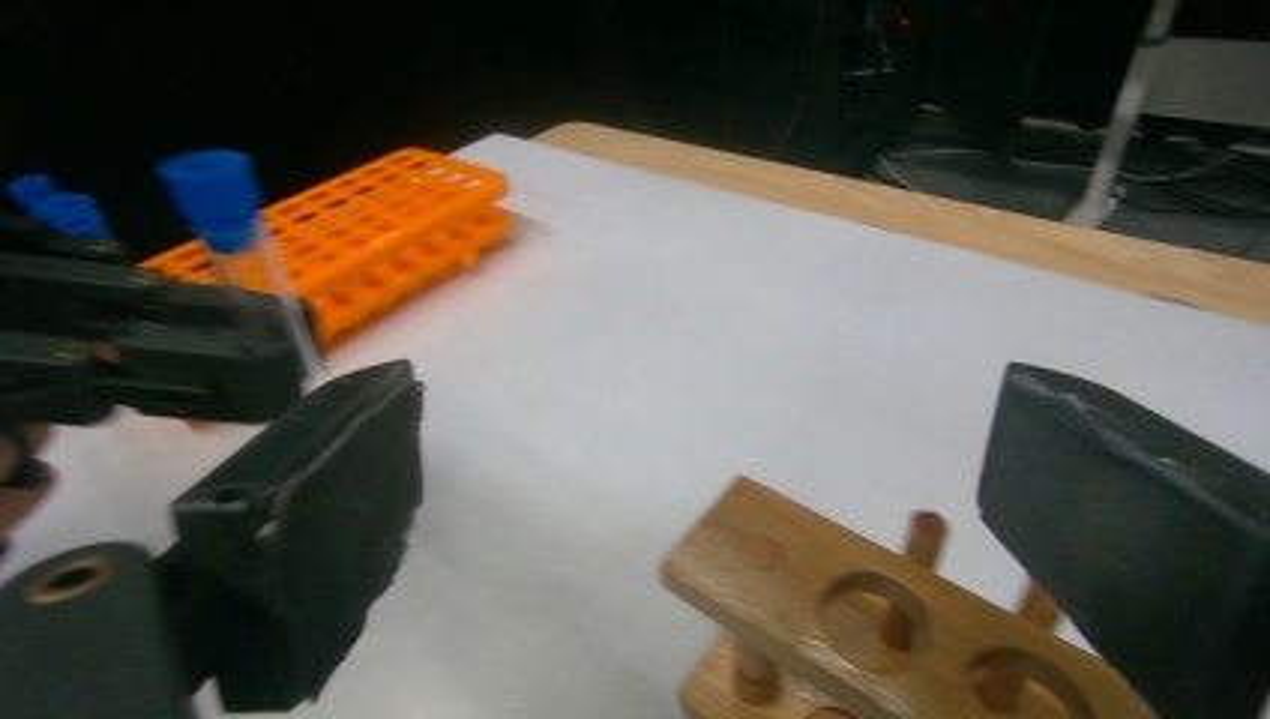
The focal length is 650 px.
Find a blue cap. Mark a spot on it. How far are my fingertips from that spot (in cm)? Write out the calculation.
Where the fingertips would meet: pixel (685, 409), depth ≈ 11.2 cm
Blue cap: pixel (208, 175), depth ≈ 13.8 cm
Ahead = object depth − fingertip depth = 13.8 − 11.2 = 2.6 cm
Right of the fingertips ≈ -10.0 cm
Down from the fingertips ≈ -4.8 cm
Distance = √(ahead² + right² + down²) = √(2.6² + (-10.0)² + (-4.8)²) = 11.4 cm
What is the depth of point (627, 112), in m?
1.67
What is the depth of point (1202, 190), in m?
1.50
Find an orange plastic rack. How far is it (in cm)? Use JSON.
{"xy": [399, 223], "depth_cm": 39.7}
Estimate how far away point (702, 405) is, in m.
0.31
